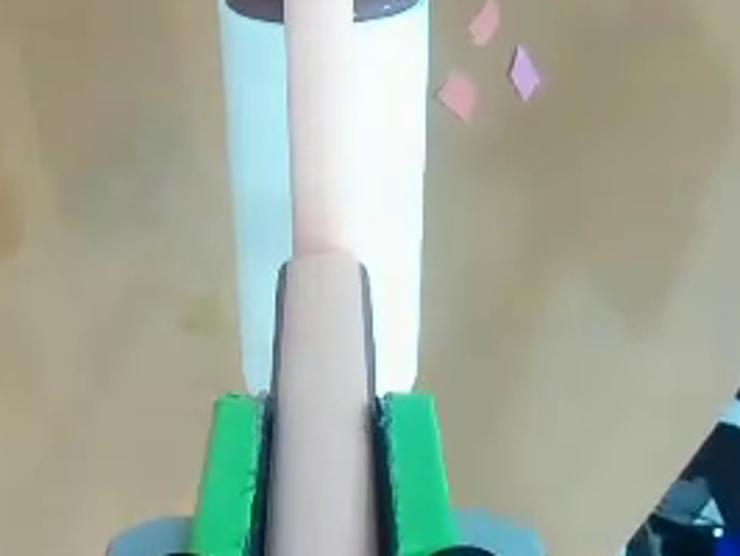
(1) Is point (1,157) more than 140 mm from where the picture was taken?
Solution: Yes.
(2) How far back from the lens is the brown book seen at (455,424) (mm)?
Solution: No brown book visible.
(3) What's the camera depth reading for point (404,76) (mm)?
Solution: Around 187 mm.
